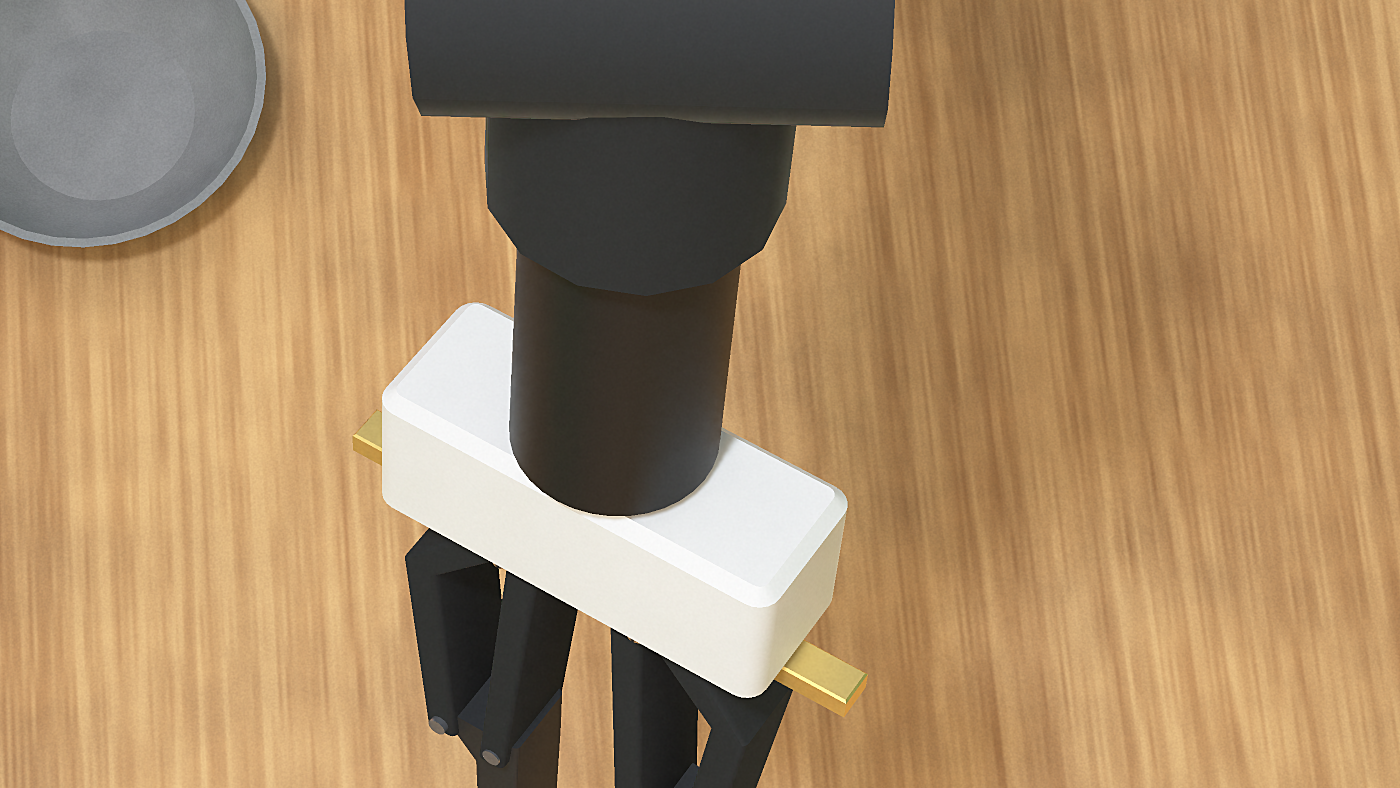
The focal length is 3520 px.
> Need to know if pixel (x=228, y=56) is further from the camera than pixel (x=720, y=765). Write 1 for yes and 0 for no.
1
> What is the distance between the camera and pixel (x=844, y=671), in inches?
29.0 inches.
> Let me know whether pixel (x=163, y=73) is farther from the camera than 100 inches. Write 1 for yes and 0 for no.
0
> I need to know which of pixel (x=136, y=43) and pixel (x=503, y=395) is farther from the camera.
Pixel (x=136, y=43).
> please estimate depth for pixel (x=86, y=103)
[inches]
46.8 inches.
